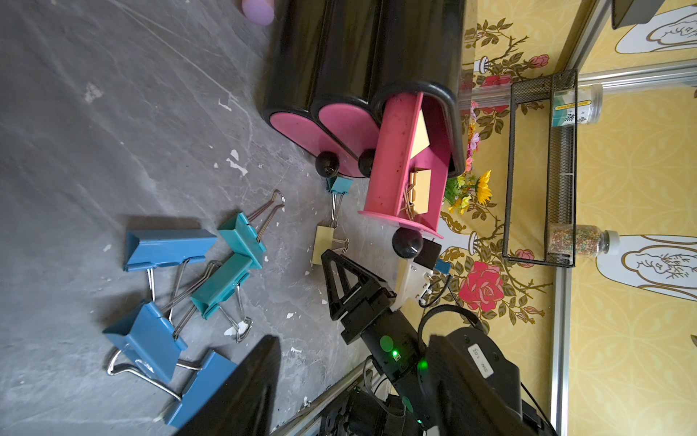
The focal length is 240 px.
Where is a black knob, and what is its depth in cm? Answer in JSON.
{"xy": [407, 239], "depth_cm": 25.7}
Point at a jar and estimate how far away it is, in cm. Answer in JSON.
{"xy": [596, 241], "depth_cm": 49.9}
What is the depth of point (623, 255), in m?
0.57
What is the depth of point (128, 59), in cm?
15.4
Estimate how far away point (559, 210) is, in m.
0.56
